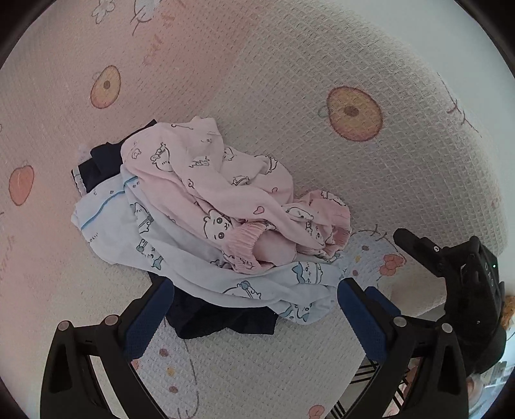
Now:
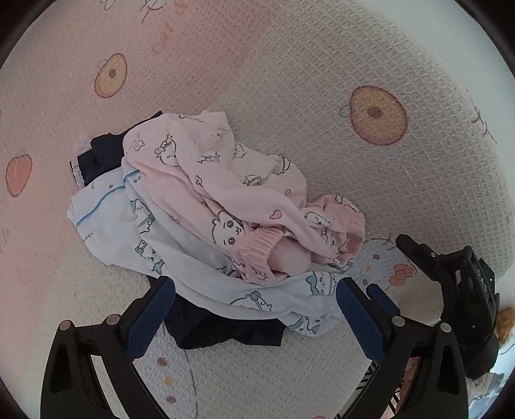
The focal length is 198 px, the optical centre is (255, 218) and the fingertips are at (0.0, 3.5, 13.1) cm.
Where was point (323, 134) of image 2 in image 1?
[305, 134]
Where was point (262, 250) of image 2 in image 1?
[247, 242]
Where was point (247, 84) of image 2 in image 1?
[233, 91]
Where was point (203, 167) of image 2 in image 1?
[194, 171]
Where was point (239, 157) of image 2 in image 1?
[228, 160]
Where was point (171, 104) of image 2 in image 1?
[164, 112]
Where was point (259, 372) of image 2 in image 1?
[255, 360]
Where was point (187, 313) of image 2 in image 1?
[185, 303]
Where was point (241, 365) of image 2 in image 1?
[238, 354]
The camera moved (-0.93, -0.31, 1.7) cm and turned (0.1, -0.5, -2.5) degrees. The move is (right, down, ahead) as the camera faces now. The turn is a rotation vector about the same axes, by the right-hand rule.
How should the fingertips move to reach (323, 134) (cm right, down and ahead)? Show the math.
Same point in image 1: (305, 134)
Lens distortion: too large to triangulate
Depth ≈ 18.0 cm
Right of the camera ≈ 6.9 cm
Down from the camera ≈ -8.5 cm
From the fingertips = (right, down, depth) - fingertips = (6.9, -8.5, 18.0) - (0.0, 3.5, 13.1) = (6.9, -12.0, 4.9) cm
If I closed now, would that point be between the fingertips? no
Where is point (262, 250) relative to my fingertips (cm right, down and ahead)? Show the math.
Same point in image 1: (247, 242)
Lens distortion: small
With the camera's turn undone = (247, 242) rotated by (-0.1, 0.5, 2.5) degrees = (248, 242)
Disparity in x = 248 - 262 = -14 px
Pixels from centre = 248 - 255 = -7 px
Depth = (focal length · move right - pixels from centre · move ahead) / disparity = (198 · (-0.93) - (-7) · 1.7) / (-14) = (-184.14 - (-11.9)) / (-14) = -172.24 / (-14) = 12.3 cm
Right of the camera = (x - centre x) · depth / focal length = (262 - 255) · 12.3 / 198 = 0.4 cm
Down from the camera = (y - centre y) · depth / focal length = (250 - 218) · 12.3 / 198 = 2.0 cm
From the fingertips = (right, down, depth) - fingertips = (0.4, 2.0, 12.3) - (0.0, 3.5, 13.1) = (0.4, -1.5, -0.8) cm
If I closed now, would that point be between the fingertips? maybe
